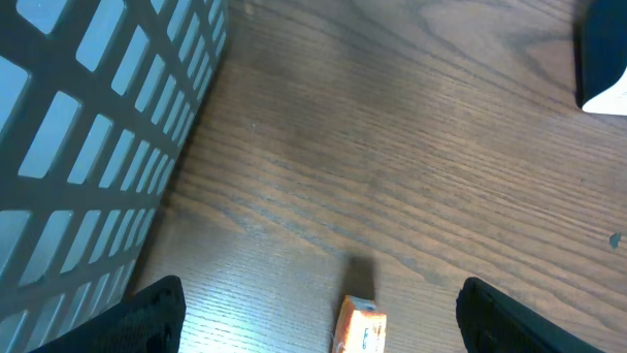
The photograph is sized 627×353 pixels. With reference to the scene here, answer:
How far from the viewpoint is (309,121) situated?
0.986ft

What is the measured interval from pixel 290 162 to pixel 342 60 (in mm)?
108

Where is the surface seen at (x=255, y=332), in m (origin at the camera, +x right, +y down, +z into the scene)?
(-0.048, 0.128, 0.274)

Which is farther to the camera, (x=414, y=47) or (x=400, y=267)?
(x=414, y=47)

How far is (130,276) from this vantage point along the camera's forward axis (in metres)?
0.269

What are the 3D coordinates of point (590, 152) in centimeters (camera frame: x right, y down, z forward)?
(27.3, -2.4, 32.2)

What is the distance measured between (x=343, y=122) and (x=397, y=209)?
0.299ft

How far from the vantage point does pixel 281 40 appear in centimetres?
30.8

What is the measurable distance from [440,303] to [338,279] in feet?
0.307

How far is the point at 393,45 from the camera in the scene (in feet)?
1.041

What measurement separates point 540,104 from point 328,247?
251 millimetres

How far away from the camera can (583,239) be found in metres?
0.309

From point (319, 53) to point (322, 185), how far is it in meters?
0.123

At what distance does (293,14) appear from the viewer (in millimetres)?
312

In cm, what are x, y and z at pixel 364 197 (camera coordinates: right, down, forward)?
(4.5, 1.9, 29.6)

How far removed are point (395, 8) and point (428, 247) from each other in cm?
22.8

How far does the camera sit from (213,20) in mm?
242

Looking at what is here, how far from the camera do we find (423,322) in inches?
11.30

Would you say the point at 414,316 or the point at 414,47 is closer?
the point at 414,316

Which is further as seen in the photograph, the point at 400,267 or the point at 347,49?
the point at 347,49

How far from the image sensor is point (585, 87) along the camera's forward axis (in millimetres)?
320
